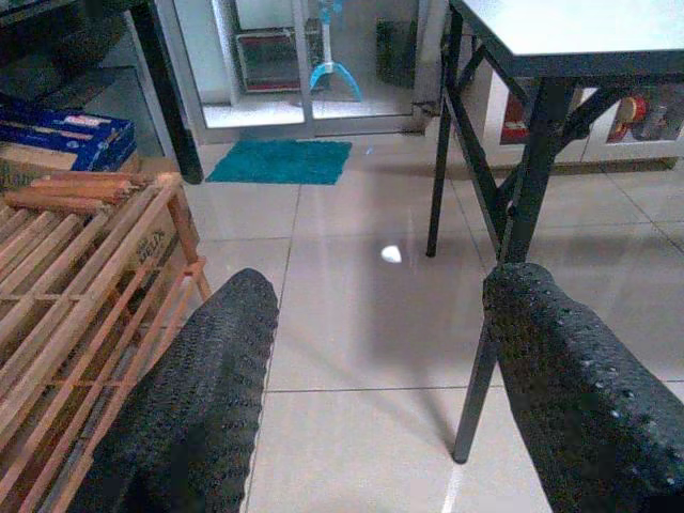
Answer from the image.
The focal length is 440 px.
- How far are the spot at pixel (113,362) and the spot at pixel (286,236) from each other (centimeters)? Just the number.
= 71.1
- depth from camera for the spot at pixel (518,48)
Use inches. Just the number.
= 14.3
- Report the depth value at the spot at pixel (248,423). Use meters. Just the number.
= 0.078
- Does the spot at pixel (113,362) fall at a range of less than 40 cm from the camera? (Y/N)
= N.
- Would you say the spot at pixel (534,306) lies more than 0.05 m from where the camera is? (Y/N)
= Y.
